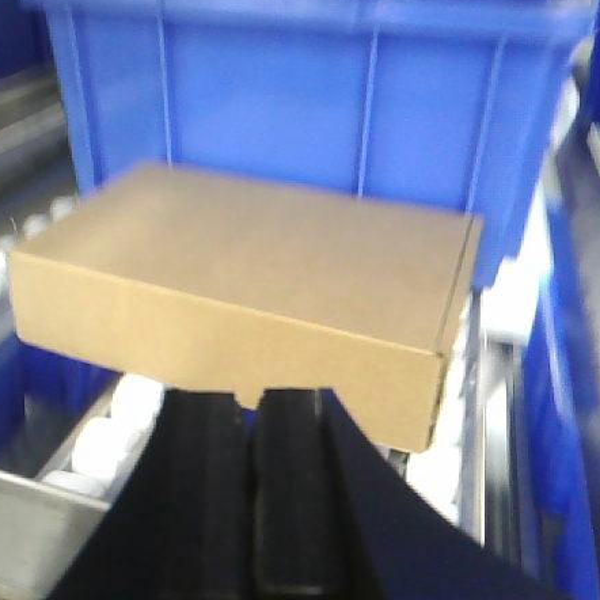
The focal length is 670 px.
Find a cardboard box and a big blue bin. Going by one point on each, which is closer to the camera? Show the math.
Cardboard box: pixel (194, 280), depth ≈ 32.6 cm
Big blue bin: pixel (387, 76), depth ≈ 38.5 cm
Comparison: 32.6 < 38.5
Closer to the camera: cardboard box
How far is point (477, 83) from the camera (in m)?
0.37
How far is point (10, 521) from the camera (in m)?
0.28
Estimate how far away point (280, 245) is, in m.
0.36
